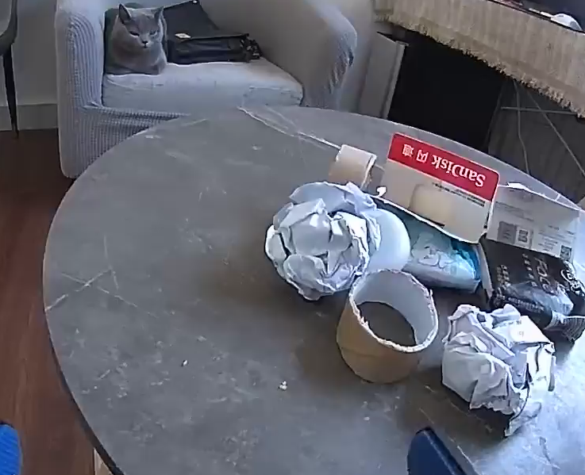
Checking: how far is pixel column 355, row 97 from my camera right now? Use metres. 1.849
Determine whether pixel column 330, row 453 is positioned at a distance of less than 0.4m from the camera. Yes.
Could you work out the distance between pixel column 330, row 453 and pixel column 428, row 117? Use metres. 1.662
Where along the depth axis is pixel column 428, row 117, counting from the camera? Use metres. 1.671
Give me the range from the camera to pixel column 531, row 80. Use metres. 1.069
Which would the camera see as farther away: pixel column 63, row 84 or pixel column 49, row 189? pixel column 49, row 189
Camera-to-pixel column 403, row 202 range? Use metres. 0.309
